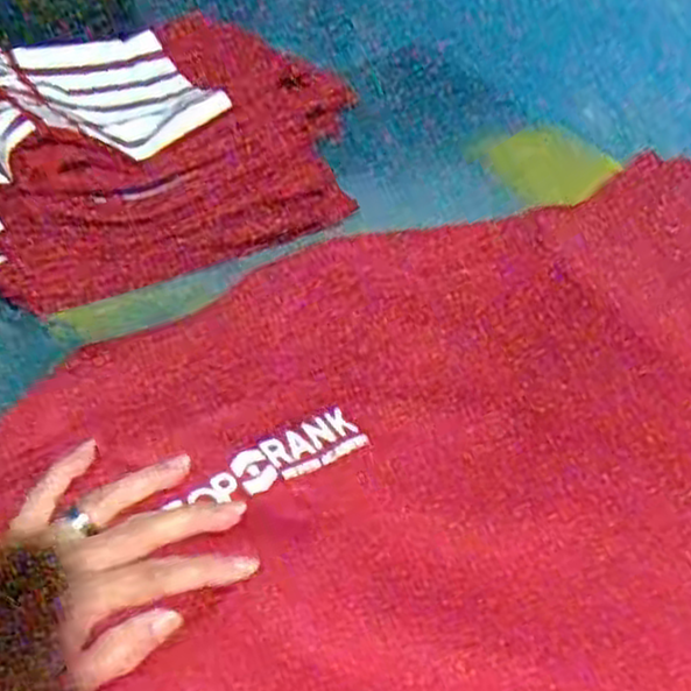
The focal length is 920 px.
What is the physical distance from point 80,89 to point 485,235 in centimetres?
41.3

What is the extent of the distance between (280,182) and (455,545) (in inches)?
14.57

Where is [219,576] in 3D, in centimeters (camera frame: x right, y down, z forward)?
(-6.8, 12.5, 49.1)

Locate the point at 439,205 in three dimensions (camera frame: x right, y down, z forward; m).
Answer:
(0.089, -0.132, 0.891)

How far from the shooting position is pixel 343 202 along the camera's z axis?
0.851m

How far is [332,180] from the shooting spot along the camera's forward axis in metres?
0.832

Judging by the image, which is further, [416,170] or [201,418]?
[416,170]

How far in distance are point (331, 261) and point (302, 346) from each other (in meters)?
0.067

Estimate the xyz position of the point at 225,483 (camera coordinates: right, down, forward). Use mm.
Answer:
(-71, 82, 544)

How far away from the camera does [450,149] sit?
2.687 ft

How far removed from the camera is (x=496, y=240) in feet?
2.310

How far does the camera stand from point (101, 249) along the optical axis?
2.528 ft

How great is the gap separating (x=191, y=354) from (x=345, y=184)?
0.259 m

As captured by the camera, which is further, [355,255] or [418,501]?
[355,255]

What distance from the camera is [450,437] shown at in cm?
58.6

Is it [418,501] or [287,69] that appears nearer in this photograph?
[418,501]

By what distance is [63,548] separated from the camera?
19.73 inches

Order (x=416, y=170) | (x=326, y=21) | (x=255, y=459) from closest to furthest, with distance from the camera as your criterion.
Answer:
(x=255, y=459)
(x=326, y=21)
(x=416, y=170)

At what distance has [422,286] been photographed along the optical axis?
0.674 meters

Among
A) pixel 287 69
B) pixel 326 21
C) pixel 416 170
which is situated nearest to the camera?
pixel 326 21

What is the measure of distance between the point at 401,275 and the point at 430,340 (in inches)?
2.03

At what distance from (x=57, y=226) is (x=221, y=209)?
136 millimetres

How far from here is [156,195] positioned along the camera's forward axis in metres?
0.741
